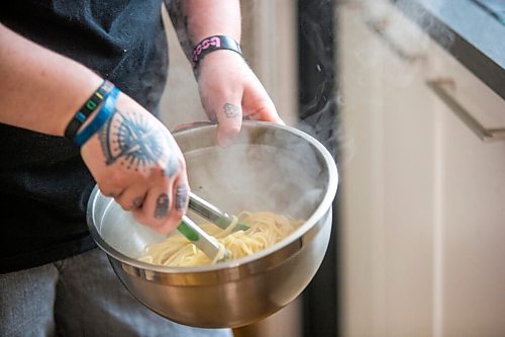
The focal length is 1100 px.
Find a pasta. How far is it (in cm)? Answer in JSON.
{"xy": [228, 238], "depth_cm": 128.4}
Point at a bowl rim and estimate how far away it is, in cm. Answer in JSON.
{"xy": [239, 260], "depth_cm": 110.4}
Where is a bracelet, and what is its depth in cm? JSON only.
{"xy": [98, 118], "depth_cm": 109.9}
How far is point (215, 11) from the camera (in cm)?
139.3
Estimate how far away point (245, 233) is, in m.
1.30
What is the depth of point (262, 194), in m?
1.37
